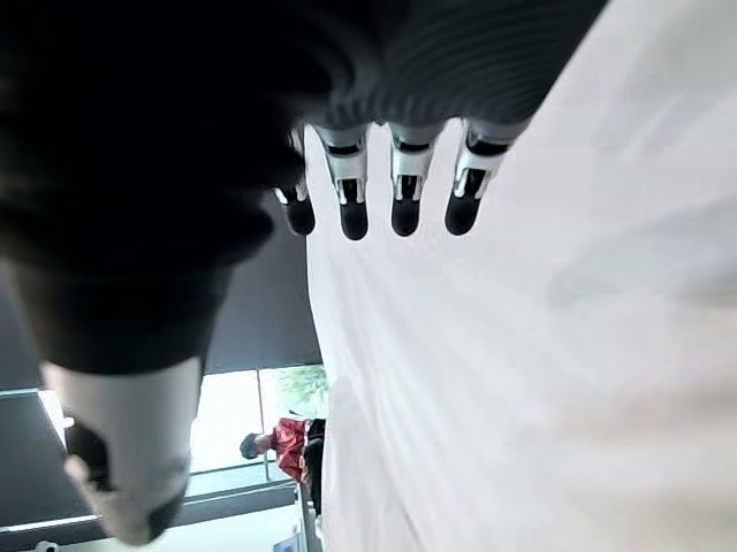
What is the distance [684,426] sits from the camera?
0.093 metres

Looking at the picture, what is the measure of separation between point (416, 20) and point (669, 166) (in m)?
0.071

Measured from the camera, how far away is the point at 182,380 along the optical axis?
67mm

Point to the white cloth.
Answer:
[541,380]

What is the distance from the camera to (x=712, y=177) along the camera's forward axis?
0.254 ft

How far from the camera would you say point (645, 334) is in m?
0.095

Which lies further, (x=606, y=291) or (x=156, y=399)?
(x=606, y=291)

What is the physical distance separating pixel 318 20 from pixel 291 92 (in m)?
0.010

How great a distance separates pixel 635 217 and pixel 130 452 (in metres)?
0.126

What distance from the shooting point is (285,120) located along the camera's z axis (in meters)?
0.057

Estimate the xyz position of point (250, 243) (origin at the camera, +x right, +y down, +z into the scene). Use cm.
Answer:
(-1.8, -0.9, 6.2)

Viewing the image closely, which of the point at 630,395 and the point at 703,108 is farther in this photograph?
the point at 630,395

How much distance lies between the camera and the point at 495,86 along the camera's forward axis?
7.2 centimetres

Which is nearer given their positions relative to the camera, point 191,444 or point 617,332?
point 191,444

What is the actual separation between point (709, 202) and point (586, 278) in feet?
0.115

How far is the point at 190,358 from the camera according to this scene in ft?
0.215

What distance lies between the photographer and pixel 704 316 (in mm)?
84

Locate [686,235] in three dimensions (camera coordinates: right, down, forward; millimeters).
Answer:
(77, -14, 84)
